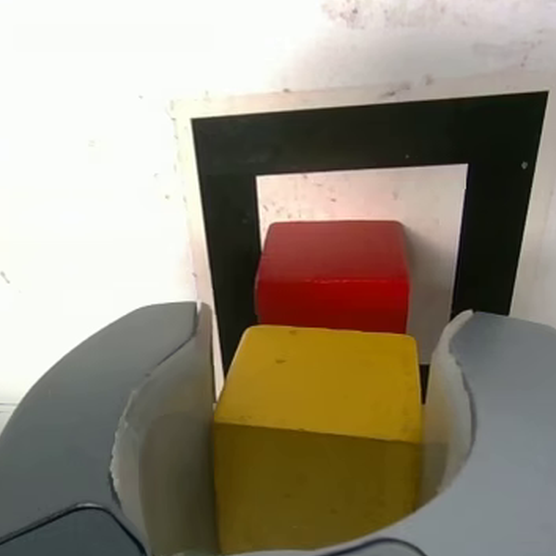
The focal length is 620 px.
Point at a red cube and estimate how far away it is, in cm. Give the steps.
Position in the image: (331, 274)
Opposite edges: (257, 277), (408, 277)
Apparent size = 408 - 257 = 151 px
True size: about 3.9 cm
Depth = focal length * true size / apparent size = 620 * 3.9 / 151 = 16.0 cm
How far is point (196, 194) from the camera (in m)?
0.195
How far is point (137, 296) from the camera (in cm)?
22.1
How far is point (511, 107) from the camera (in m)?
0.165
